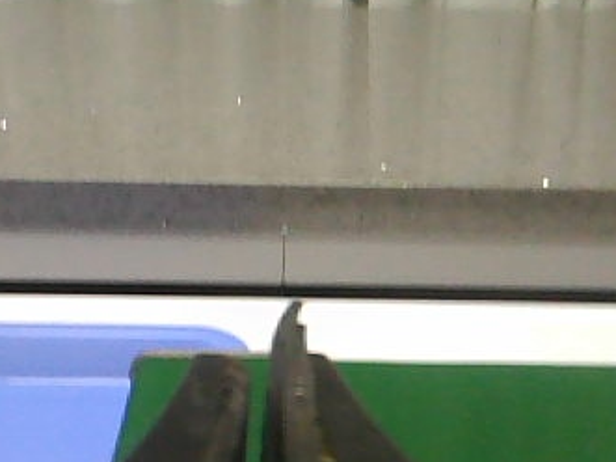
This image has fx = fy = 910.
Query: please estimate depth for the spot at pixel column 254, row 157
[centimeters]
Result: 66.2
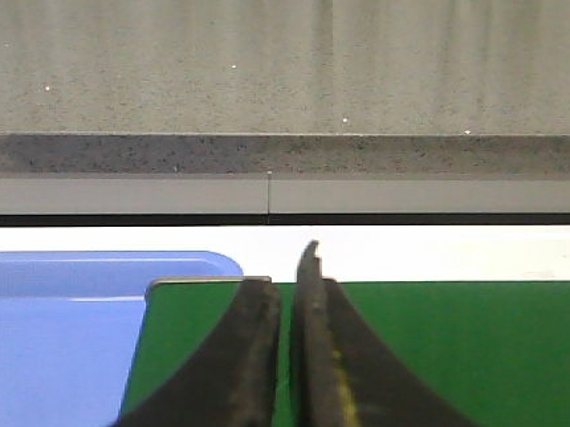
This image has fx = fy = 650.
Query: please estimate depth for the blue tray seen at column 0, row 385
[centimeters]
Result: 43.9
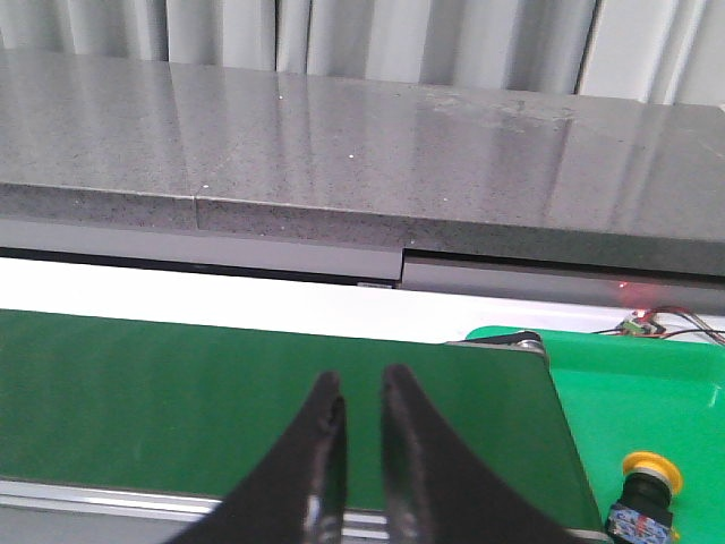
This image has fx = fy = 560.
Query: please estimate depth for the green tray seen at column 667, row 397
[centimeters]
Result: 49.7
